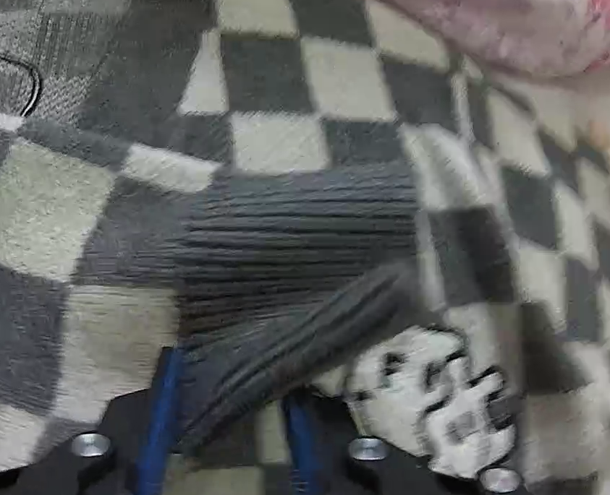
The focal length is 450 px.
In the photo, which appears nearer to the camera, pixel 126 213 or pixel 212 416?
pixel 212 416

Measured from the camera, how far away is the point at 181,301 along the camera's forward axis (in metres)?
0.121

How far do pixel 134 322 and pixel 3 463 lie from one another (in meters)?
0.059

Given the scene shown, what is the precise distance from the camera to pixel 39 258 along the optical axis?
0.386ft

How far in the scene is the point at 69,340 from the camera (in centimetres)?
11.3

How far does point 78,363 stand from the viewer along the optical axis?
11.2 centimetres

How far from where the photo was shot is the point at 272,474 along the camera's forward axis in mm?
119

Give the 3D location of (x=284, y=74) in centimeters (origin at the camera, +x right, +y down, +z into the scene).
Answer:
(-0.7, -7.3, 17.8)

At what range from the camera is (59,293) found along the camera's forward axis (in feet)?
0.381

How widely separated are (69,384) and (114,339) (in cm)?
1.9

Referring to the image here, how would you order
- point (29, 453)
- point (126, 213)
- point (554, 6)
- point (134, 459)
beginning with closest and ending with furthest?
point (134, 459) < point (29, 453) < point (126, 213) < point (554, 6)

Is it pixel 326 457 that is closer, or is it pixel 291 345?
pixel 326 457

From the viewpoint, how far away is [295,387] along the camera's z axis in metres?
0.108

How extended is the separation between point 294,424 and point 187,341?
4.3cm

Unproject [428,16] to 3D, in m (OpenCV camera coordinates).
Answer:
(0.087, -0.152, 0.260)

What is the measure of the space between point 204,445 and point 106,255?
0.208 feet

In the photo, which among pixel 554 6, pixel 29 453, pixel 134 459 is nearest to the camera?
pixel 134 459

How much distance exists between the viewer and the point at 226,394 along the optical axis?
107mm

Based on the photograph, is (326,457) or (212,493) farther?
(212,493)

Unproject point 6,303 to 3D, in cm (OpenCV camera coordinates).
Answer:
(-8.8, 1.7, 10.9)

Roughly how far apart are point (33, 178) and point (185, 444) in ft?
0.318

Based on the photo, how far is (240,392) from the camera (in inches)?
4.18

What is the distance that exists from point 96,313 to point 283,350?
0.183 feet
